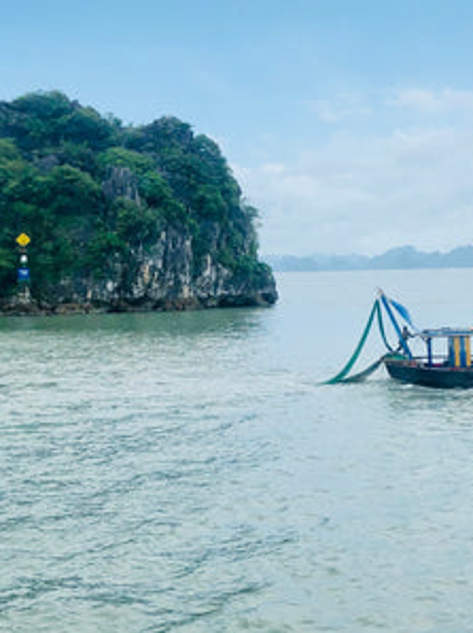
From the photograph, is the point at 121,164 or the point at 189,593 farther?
the point at 121,164

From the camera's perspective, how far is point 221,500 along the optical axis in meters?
13.7

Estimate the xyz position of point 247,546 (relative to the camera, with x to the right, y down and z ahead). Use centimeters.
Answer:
(13, 300, 1132)

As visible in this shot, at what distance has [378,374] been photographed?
31.6 metres

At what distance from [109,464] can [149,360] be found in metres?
19.2

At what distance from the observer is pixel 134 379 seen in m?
29.2

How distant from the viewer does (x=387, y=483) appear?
14951 mm

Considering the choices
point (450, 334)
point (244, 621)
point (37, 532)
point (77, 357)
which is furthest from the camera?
point (77, 357)

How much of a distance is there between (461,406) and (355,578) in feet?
48.8

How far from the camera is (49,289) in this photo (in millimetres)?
72342

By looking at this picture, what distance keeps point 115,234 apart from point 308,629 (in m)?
65.5

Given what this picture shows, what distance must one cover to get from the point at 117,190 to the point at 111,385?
49380mm

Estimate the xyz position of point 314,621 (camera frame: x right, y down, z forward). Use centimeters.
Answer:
(79, 307, 880)

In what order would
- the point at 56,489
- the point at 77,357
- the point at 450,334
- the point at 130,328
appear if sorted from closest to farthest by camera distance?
the point at 56,489
the point at 450,334
the point at 77,357
the point at 130,328

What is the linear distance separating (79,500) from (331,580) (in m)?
5.13

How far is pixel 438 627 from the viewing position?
28.2ft

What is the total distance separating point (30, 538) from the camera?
11.7 m

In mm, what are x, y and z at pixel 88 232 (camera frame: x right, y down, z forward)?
(-12543, -7051, 73227)

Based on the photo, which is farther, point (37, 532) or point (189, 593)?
point (37, 532)

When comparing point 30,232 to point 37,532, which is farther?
point 30,232

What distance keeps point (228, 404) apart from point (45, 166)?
56776mm

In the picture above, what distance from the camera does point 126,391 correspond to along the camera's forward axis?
2623 centimetres

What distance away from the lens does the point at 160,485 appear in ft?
48.3
